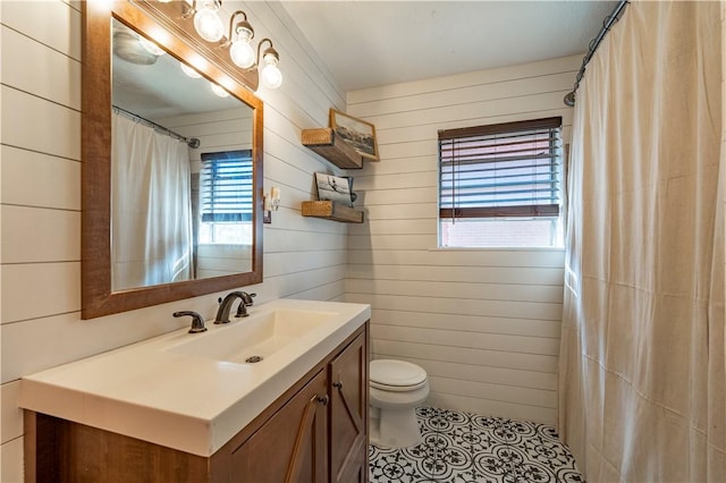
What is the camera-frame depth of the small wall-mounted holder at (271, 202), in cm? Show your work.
Edge pixels: (271, 186), (271, 223)
True span parallel to the image plane ≈ 18.1 cm
Span in pixels = 223 − 186 = 37 px
Focal length ≈ 320 px
Depth = focal length × true span ÷ span in pixels = 320 × 18.1 ÷ 37 = 156.5 cm
